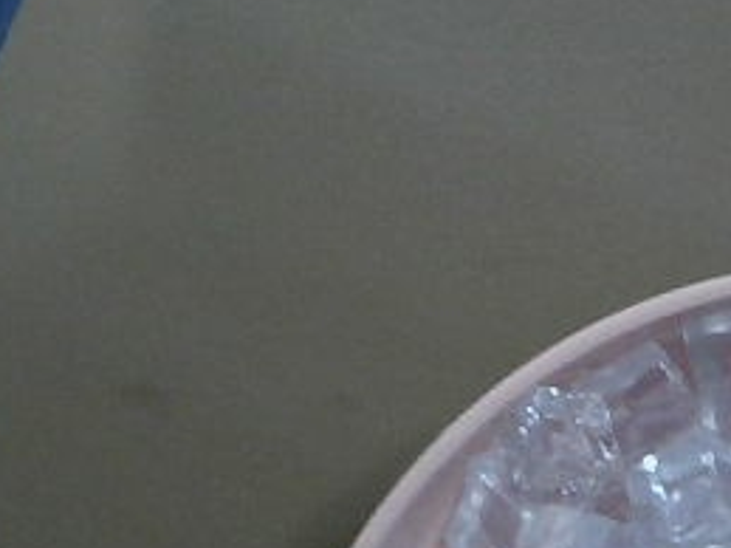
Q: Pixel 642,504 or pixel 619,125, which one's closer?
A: Pixel 642,504.
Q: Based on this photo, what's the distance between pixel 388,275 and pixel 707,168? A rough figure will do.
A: Approx. 8 cm.
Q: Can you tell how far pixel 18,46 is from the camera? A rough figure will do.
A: Approx. 32 cm.
